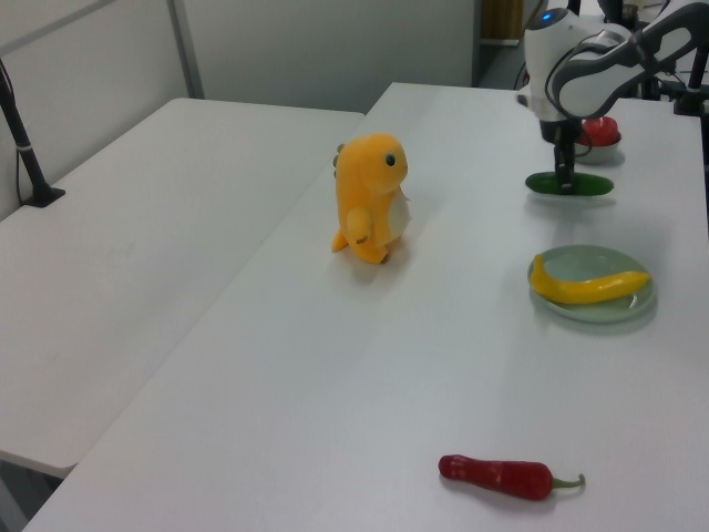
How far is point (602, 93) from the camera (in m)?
1.035
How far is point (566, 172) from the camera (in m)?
1.257
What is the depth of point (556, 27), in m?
1.099
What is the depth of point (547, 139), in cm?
125.6
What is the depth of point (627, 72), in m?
1.001
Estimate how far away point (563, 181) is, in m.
1.289
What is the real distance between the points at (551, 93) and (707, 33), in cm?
28.6
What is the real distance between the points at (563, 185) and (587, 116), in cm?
25.6
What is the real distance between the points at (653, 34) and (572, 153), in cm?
34.0
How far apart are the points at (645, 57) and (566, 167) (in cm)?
29.7
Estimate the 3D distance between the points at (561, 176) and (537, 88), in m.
0.181
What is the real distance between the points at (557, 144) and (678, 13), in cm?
35.1
